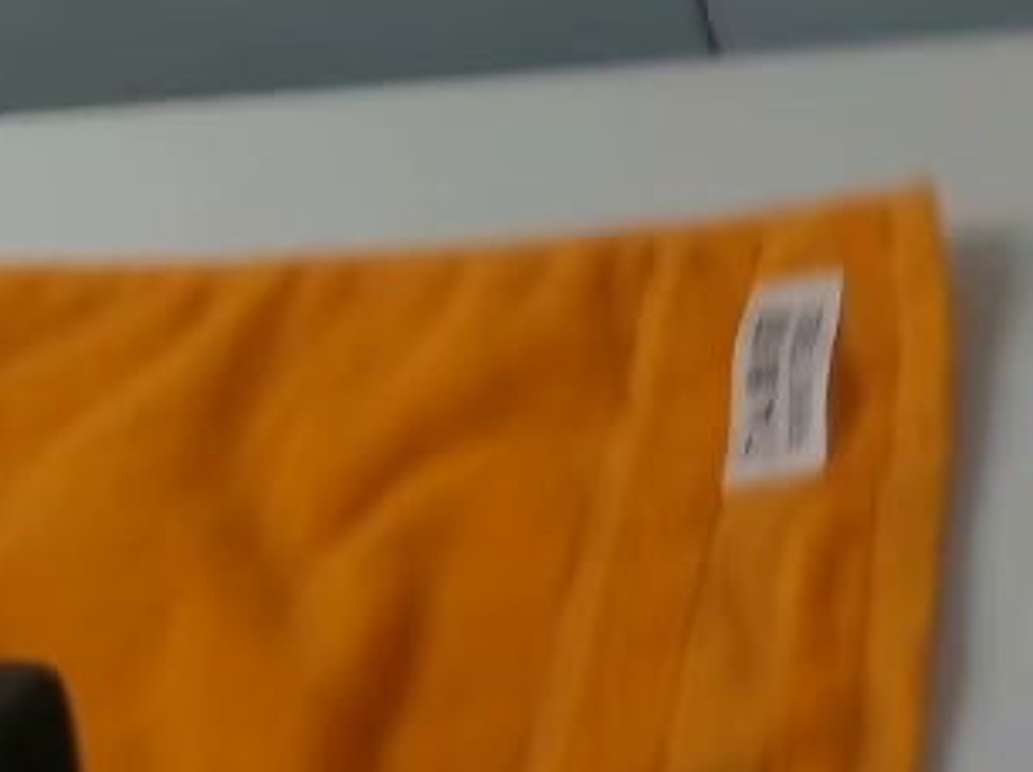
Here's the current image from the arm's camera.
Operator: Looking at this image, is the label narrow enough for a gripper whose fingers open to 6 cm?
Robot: Yes
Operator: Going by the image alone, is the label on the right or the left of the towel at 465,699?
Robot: Right
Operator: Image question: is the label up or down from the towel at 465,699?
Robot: Up
